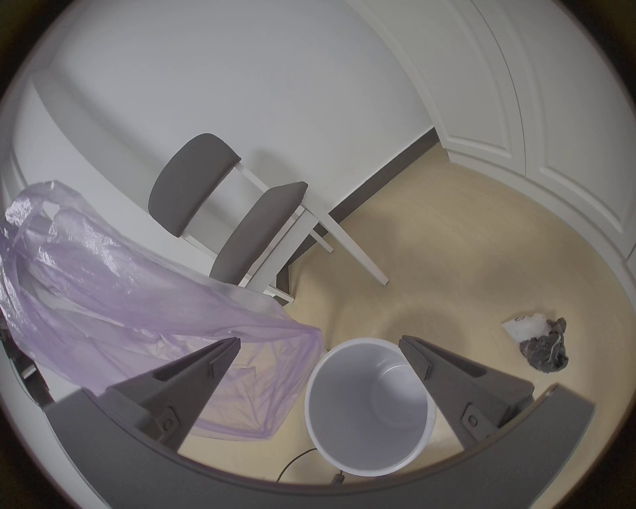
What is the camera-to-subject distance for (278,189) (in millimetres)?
455

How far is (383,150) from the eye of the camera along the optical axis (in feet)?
2.45

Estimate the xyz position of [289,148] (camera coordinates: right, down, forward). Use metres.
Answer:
(-0.129, -0.482, 0.694)

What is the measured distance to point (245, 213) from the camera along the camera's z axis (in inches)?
33.29

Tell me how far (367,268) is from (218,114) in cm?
86.8

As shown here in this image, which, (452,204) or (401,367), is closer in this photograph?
(401,367)

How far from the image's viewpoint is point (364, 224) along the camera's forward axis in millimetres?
804

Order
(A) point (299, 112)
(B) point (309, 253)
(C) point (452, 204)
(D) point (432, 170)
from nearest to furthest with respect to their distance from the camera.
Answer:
(C) point (452, 204) → (A) point (299, 112) → (D) point (432, 170) → (B) point (309, 253)

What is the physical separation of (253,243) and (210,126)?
0.69 m

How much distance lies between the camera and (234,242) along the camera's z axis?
0.46 metres

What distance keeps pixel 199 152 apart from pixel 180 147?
275 mm

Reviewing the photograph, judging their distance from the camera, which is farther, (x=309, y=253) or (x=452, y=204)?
(x=309, y=253)

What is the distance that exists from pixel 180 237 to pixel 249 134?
0.53m

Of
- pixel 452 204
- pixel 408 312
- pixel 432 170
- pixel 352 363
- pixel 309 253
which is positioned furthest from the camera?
pixel 309 253

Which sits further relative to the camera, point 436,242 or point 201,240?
point 201,240

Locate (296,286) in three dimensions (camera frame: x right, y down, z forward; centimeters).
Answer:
(-11.7, 16.7, 91.5)

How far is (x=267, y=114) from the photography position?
0.59 m

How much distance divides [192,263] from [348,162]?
87.3 centimetres

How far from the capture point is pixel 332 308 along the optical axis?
26.25 inches

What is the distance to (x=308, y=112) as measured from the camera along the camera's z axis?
606mm

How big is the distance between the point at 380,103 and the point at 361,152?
0.26 metres

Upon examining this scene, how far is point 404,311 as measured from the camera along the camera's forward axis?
1.531 feet

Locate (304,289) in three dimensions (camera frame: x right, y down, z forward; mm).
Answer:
(-67, 171, 855)
